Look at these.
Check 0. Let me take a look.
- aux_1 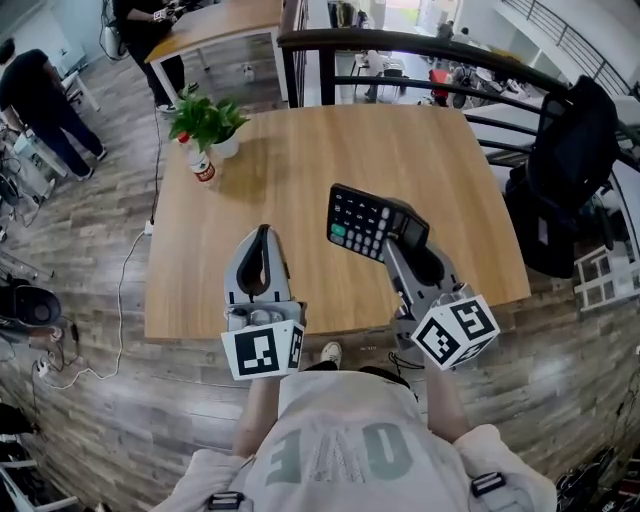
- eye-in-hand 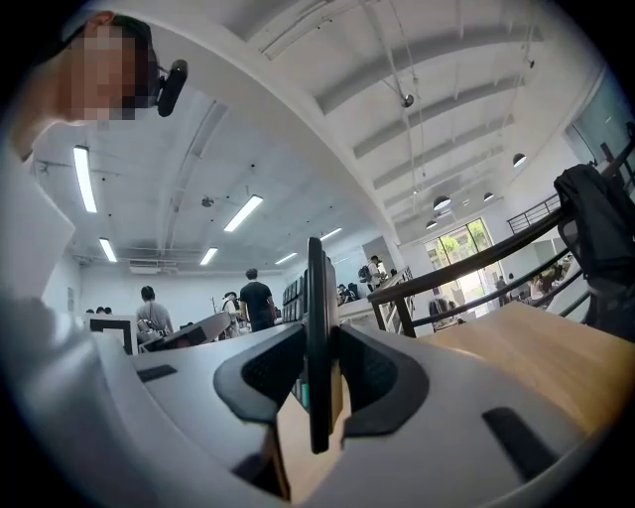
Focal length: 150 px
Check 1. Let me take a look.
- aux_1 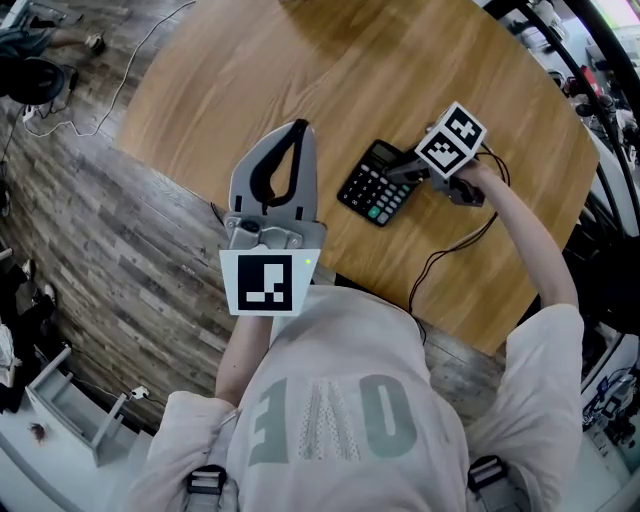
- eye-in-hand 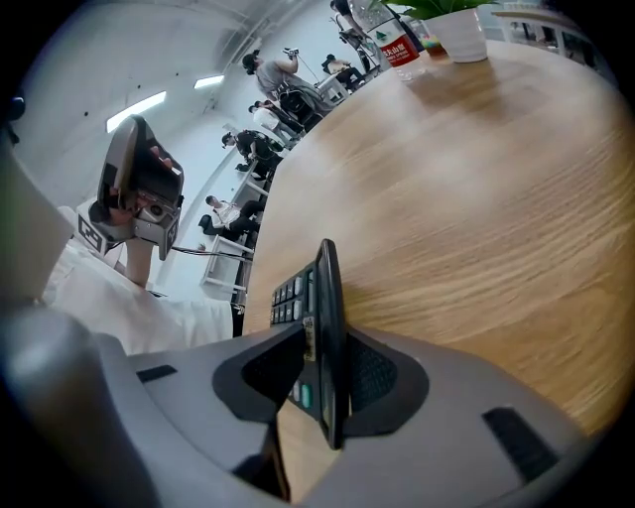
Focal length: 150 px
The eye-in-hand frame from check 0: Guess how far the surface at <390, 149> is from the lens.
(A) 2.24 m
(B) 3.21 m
B
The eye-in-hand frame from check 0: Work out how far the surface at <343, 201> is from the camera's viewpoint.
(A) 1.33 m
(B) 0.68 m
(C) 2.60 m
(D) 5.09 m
D
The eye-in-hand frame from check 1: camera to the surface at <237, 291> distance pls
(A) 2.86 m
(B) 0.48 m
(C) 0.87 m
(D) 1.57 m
A
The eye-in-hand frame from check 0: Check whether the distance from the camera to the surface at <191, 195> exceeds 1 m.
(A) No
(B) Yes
B
